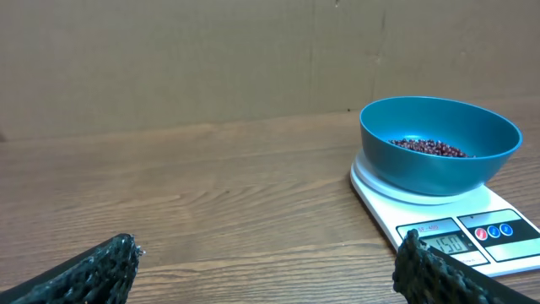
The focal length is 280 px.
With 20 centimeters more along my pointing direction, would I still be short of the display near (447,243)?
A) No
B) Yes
A
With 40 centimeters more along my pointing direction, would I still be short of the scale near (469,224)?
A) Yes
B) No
B
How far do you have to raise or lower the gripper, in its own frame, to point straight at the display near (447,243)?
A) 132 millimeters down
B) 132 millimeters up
A
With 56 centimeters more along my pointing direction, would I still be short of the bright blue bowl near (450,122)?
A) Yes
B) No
B
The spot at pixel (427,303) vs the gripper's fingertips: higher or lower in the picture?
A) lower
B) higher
A
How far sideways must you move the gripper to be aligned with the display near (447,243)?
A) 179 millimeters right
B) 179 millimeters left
A
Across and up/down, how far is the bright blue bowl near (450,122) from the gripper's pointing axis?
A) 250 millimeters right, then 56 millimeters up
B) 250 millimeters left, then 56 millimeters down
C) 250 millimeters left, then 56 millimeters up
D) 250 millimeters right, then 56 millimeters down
D
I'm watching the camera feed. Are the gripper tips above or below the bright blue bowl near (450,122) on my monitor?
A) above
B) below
B
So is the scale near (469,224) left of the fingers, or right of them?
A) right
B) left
A
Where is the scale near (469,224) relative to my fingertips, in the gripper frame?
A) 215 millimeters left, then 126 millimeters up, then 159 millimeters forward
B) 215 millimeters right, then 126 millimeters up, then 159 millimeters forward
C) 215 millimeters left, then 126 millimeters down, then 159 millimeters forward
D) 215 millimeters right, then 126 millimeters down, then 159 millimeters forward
D
